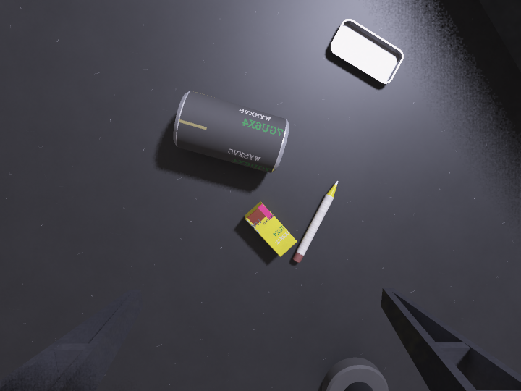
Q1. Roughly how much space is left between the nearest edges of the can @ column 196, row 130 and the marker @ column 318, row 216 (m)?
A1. 0.080 metres

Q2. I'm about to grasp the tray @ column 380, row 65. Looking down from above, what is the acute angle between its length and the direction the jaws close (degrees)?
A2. 28 degrees

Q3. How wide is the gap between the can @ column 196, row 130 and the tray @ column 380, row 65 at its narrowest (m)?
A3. 0.108 metres

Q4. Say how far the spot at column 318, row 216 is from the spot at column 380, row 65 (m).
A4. 0.211 metres

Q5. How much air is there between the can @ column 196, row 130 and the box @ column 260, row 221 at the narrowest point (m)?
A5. 0.039 metres

